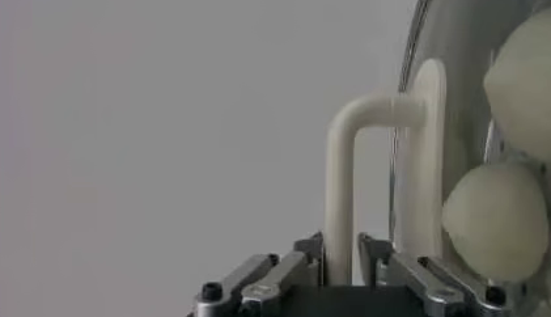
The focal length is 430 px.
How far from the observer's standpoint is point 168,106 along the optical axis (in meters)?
0.54

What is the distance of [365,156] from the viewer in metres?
0.54

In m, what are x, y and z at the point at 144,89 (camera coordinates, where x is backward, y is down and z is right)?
(-0.541, -0.084, -0.157)

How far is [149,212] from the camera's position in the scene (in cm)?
54.9

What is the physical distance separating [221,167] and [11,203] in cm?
25.6

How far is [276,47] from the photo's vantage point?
1.730 feet

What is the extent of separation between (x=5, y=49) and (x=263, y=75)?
0.31 m

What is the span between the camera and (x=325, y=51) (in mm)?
525

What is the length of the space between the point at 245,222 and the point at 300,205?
0.232 ft

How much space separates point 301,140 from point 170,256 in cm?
21.3

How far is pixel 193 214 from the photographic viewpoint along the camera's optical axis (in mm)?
546

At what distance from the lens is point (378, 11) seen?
0.51m

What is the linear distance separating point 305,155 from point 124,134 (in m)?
0.22

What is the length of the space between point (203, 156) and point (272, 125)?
0.09 m

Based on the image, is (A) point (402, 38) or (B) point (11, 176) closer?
(A) point (402, 38)

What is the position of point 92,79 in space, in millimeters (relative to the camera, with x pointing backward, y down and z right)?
(-542, -96, -219)

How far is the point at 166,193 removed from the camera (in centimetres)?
54.6

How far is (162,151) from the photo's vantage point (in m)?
0.54

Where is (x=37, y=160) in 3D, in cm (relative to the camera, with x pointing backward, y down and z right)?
(-55.3, 0.1, -28.4)

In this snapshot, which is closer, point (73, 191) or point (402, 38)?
point (402, 38)
